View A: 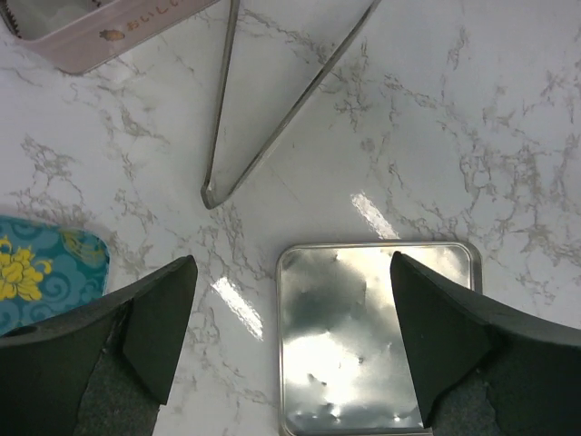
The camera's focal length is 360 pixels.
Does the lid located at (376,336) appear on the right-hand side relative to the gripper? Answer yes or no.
yes
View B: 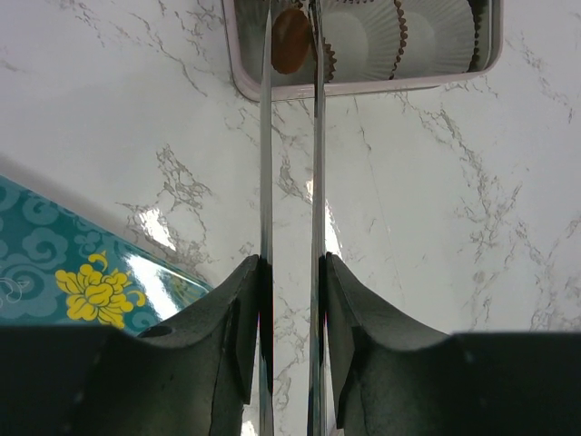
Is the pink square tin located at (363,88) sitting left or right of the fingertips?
Right for the pink square tin located at (363,88).
